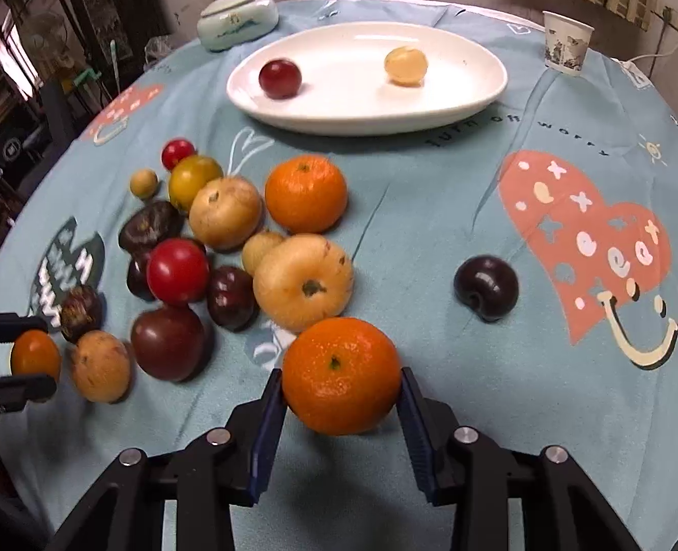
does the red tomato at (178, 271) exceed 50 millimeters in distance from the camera yes
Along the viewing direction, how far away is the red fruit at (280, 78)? approx. 225 millimeters
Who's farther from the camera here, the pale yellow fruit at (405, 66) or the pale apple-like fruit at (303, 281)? the pale yellow fruit
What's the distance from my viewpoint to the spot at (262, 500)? approx. 112 millimeters
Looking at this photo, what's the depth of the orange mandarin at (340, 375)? approx. 95 millimeters
